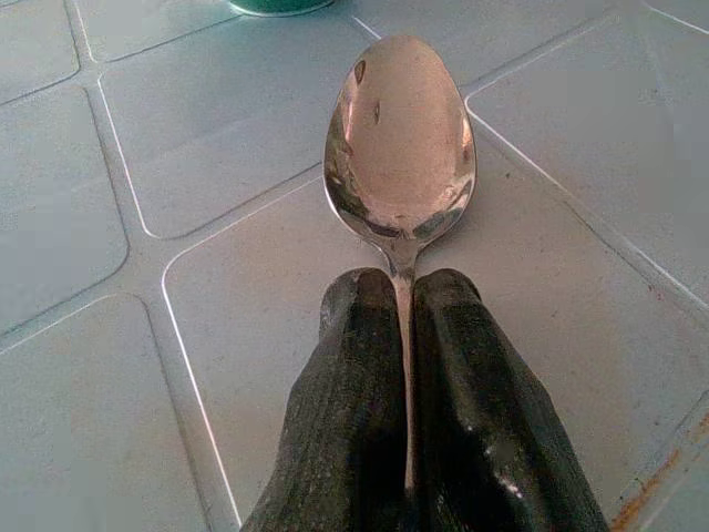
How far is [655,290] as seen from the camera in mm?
116

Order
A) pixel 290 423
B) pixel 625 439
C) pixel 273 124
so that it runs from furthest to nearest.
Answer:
pixel 273 124 > pixel 625 439 > pixel 290 423

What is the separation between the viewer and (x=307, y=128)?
15.4 cm

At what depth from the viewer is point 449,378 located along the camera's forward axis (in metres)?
0.065

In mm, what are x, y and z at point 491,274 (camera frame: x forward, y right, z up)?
(121, 37, -4)

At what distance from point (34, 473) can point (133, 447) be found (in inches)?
0.83

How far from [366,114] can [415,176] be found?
0.069ft

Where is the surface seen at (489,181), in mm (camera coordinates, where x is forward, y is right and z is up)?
(139, 42, 24)

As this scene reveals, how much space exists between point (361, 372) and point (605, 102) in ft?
0.486

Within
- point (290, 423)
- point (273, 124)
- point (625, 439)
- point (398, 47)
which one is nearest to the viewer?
point (290, 423)

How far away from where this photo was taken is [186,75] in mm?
177

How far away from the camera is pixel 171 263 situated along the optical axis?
127 millimetres

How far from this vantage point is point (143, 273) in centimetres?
12.6

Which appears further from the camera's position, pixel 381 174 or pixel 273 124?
pixel 273 124

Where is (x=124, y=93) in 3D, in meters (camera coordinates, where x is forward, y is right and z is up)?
(0.174, -0.088, 0.064)

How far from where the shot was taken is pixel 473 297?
0.082 m

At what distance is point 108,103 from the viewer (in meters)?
0.171

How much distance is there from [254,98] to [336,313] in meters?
0.116

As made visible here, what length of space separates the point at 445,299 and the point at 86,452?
0.282ft

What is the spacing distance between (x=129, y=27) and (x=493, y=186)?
175 mm

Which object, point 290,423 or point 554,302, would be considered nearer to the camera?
point 290,423

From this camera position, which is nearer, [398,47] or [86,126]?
[398,47]

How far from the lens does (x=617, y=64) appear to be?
17.1cm
